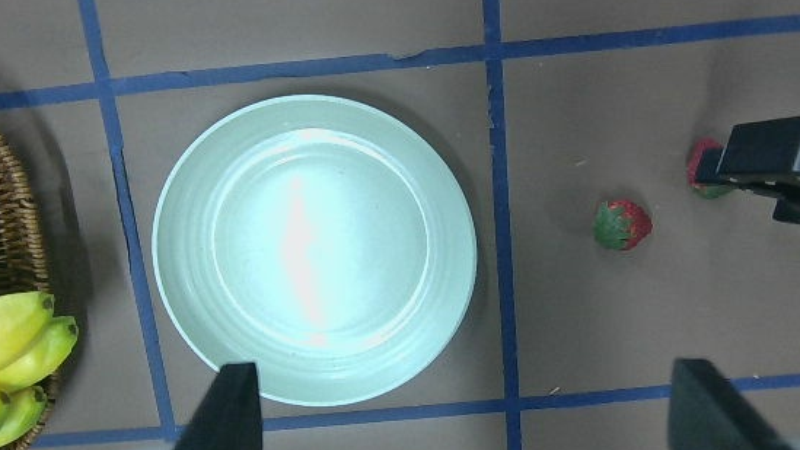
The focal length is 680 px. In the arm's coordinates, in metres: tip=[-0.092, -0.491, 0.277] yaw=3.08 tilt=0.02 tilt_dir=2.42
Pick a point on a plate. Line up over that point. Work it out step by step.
Plate: at (314, 252)
Spot straight below the gripper: (436, 181)
Offset right in the image ≈ -0.078 m
Offset up in the image ≈ -0.047 m
Image right, in the arm's axes = (cos(yaw), sin(yaw)) = (cos(3.08), sin(3.08)) = (-0.998, 0.062)
Image up, in the arm's axes = (-sin(yaw), cos(yaw)) = (-0.062, -0.998)
Move = offset right · image right + offset up · image up = -0.078 · (-0.998, 0.062) + (-0.047) · (-0.062, -0.998) = (0.081, 0.042) m
New position = tip + move = (-0.092, -0.491) + (0.081, 0.042) = (-0.011, -0.449) m
Length of the move = √(0.081² + 0.042²) = 0.091 m
Lined up before the move (within 0.02 m)? 0.091 ≥ 0.02, so no
